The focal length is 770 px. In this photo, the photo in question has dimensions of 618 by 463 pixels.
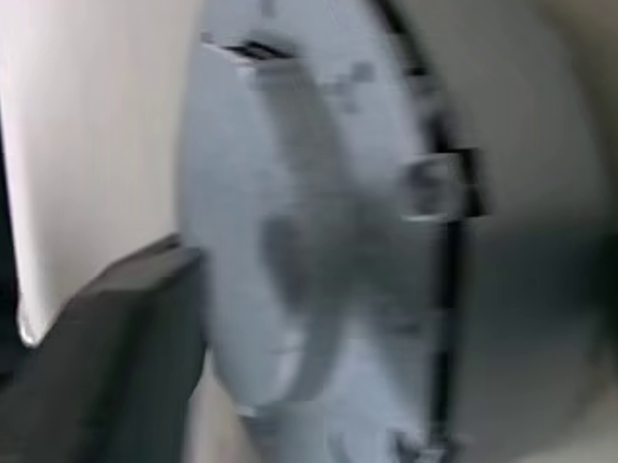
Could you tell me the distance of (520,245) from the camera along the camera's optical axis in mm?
88

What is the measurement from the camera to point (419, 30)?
8.9 cm

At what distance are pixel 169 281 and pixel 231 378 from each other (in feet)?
0.120

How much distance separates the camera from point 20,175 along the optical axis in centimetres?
60.2

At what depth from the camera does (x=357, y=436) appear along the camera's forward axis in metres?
0.106

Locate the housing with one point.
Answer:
[363,221]

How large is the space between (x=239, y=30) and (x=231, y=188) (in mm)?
26

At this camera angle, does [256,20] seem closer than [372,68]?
No

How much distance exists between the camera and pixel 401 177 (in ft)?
0.276

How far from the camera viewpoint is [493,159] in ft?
0.281

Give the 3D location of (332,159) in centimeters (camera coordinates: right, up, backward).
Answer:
(0.3, 0.9, -9.5)

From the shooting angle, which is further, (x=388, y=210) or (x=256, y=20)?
(x=256, y=20)

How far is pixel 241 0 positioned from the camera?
114mm

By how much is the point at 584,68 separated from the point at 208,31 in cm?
6.0

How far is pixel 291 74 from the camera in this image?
3.91 inches

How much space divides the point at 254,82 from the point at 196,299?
0.095 ft

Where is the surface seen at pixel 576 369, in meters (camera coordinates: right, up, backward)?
(0.034, -0.017, -0.099)
